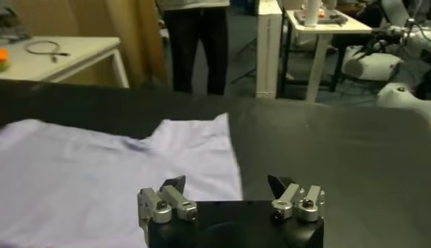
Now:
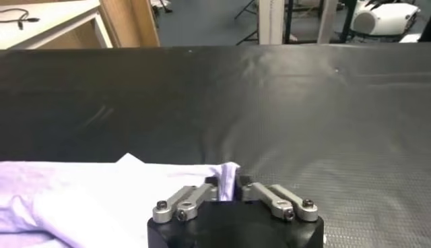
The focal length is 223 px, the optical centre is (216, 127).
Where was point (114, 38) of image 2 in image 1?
[125, 66]
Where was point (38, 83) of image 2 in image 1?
[72, 116]
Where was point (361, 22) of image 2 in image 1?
[351, 68]
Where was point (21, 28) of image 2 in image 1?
[54, 62]
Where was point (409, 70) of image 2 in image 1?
[362, 129]
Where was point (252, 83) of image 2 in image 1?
[243, 131]
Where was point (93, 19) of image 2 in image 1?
[112, 55]
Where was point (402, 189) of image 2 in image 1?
[338, 219]
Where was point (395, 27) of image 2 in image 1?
[381, 74]
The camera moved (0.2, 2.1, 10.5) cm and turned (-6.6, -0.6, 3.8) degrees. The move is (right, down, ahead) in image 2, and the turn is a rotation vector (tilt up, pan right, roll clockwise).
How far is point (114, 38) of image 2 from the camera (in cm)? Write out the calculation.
Same point in image 1: (125, 66)
Lens distortion: small
With the camera's turn undone = (125, 66) rotated by (6.6, 0.6, -3.8) degrees = (120, 44)
Parallax in x = 120 - 114 = 6 px, too small to triangulate
Estimated depth ≈ 187.1 cm
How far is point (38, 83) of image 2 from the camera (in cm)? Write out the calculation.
Same point in image 1: (72, 116)
Lens distortion: small
With the camera's turn undone = (72, 116) rotated by (6.6, 0.6, -3.8) degrees = (73, 100)
Parallax in x = 73 - 38 = 35 px
Pixels from centre = 73 - 216 = -143 px
Depth = (focal length * move right - pixels from centre * move ahead) / parallax = (223 * 0.2 - (-143) * 10.5) / 35 = (44.6 - (-1501.5)) / 35 = 1546.1 / 35 = 44.2 cm
